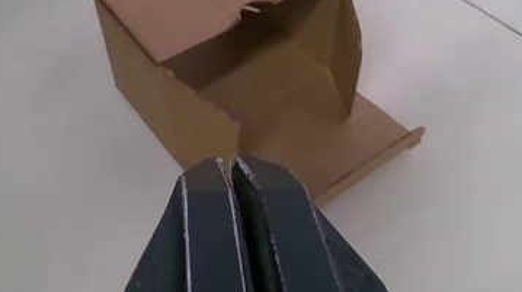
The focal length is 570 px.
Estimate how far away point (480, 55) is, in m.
0.295
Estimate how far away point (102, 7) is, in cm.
26.1
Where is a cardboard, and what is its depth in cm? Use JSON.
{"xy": [227, 16], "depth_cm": 23.9}
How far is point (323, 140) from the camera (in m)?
0.267
